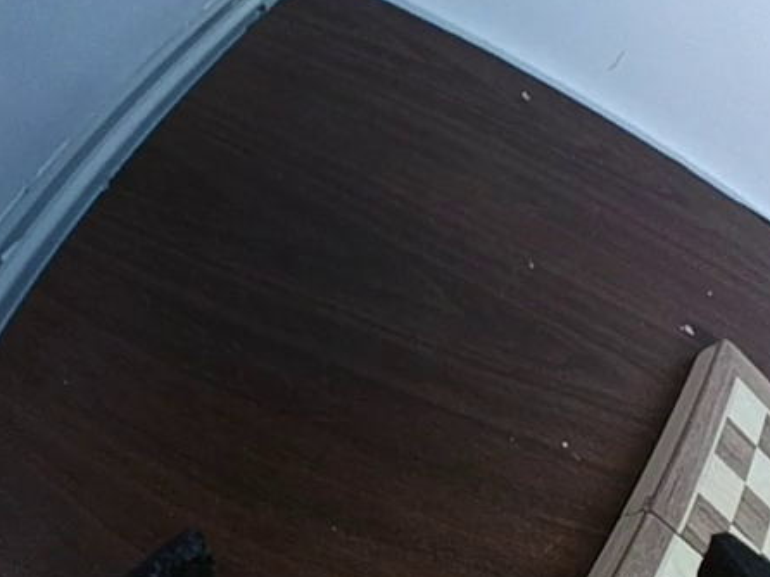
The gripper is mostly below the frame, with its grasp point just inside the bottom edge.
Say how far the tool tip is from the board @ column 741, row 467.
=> 28 cm
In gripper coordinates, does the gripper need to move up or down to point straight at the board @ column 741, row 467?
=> down
